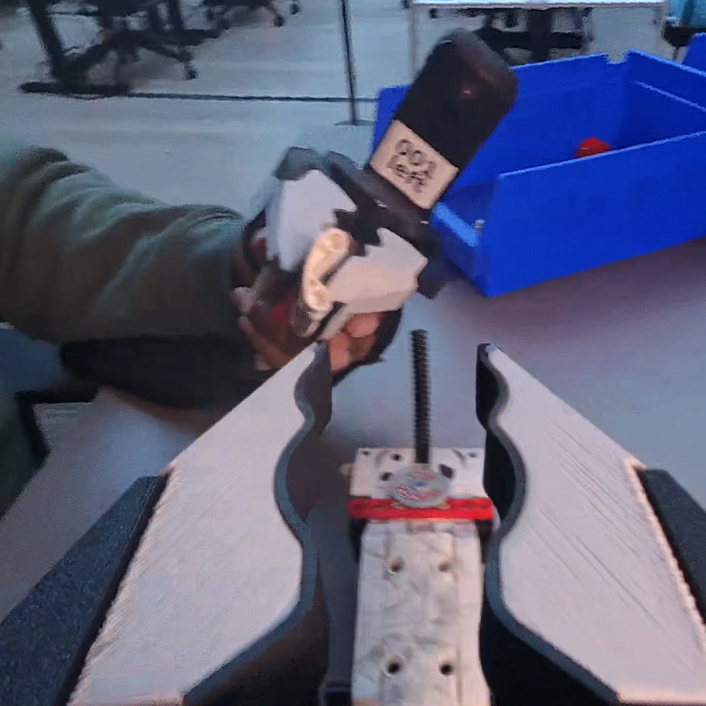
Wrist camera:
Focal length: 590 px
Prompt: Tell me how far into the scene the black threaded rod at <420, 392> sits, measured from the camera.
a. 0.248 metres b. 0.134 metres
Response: a. 0.248 metres

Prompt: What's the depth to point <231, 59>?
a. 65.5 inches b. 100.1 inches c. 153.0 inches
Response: c. 153.0 inches

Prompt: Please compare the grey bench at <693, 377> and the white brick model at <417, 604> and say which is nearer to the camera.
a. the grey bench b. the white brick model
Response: b. the white brick model

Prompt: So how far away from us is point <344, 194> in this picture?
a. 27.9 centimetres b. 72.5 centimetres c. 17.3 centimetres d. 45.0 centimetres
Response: a. 27.9 centimetres

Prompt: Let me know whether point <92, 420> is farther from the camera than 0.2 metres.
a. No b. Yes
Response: b. Yes

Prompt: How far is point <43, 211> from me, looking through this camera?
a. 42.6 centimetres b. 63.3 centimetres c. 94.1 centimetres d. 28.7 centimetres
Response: a. 42.6 centimetres

